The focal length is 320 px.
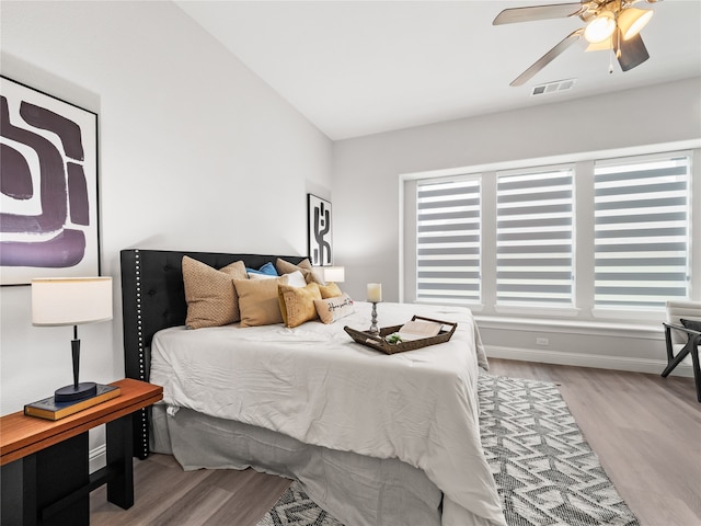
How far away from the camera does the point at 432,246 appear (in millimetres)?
4387

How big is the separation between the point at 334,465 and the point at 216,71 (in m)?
2.91

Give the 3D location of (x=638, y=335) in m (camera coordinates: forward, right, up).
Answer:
(3.32, 2.98, -0.76)

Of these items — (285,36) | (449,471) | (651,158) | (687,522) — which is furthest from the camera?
(651,158)

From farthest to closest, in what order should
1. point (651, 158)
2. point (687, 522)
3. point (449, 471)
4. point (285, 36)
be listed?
1. point (651, 158)
2. point (285, 36)
3. point (687, 522)
4. point (449, 471)

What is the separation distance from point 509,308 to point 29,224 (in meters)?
4.35

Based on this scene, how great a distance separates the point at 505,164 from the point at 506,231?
810mm

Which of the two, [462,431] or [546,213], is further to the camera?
[546,213]

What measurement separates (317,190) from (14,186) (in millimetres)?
3080

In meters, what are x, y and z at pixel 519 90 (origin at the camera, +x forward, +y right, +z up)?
(3.34, 1.76, 1.80)

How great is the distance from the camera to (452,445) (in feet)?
3.97

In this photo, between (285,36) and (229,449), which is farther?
(285,36)

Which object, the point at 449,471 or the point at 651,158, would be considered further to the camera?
the point at 651,158

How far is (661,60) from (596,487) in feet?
11.6

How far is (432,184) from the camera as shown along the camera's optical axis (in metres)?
4.43

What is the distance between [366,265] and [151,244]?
287 cm

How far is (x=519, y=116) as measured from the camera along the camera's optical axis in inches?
147

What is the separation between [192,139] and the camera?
94.3 inches

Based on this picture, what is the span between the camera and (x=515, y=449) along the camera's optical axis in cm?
197

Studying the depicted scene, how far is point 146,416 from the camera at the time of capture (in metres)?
1.88

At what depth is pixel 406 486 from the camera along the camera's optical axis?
51.9 inches

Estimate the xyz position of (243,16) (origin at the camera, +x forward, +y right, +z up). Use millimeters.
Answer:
(2367, -789, 1816)

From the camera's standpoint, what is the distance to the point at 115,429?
149 centimetres
